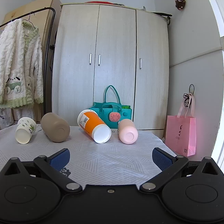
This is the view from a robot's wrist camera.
<question>Determine the distance from the pink bag @ (181, 134) to the taupe cup @ (55, 127).
a: 81.7 cm b: 28.6 cm c: 48.4 cm</question>
<answer>a: 81.7 cm</answer>
<question>Is the distance from the camera to the teal bag @ (110, 112) greater than the distance to the taupe cup @ (55, 127)?
a: Yes b: No</question>
<answer>a: Yes</answer>
<question>which of the pink bag @ (181, 134) and the point at (129, 80) does the camera see from farther away
a: the pink bag @ (181, 134) b: the point at (129, 80)</question>
<answer>b: the point at (129, 80)</answer>
<question>how far is the teal bag @ (110, 112) from the pink cup @ (127, 131) in real life
a: 49.7 cm b: 78.7 cm c: 124.7 cm</question>
<answer>a: 49.7 cm</answer>
<question>How much distance separates the camera from the wardrobe @ (110, 60)?
a: 50.9 cm b: 142.7 cm c: 101.2 cm d: 71.8 cm</question>
<answer>c: 101.2 cm</answer>
<question>The cloth-covered table @ (109, 160) — depth?
a: 132.9 cm b: 28.5 cm c: 61.5 cm</question>
<answer>b: 28.5 cm</answer>
